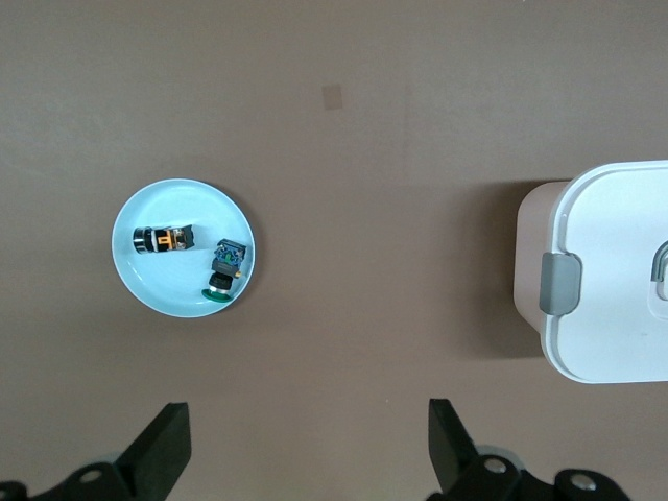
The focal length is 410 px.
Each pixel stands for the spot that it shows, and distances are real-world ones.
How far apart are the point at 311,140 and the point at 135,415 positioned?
47.3cm

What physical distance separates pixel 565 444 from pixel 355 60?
2.091 ft

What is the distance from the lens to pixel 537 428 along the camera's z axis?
61.1 centimetres

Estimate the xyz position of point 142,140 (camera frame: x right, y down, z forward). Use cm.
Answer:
(-25.0, -14.6, 51.4)

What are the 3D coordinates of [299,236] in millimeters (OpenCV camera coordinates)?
(-52, -25, 543)

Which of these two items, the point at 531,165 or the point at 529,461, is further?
the point at 529,461

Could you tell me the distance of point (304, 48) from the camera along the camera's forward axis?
0.49 meters

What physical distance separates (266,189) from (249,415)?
0.33m

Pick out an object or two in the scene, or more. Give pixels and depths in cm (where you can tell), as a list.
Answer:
- blue plate [223, 271]: 52.0 cm
- orange band [164, 239]

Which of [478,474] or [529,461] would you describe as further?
[529,461]

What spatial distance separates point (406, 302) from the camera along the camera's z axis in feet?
1.86

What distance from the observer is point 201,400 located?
1.934ft

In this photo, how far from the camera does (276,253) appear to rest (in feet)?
1.80

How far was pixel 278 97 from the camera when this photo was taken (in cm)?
50.7

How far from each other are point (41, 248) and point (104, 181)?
0.13 m

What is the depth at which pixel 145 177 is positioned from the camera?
1.719ft

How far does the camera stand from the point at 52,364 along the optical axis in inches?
22.57

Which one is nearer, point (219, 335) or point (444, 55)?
point (444, 55)
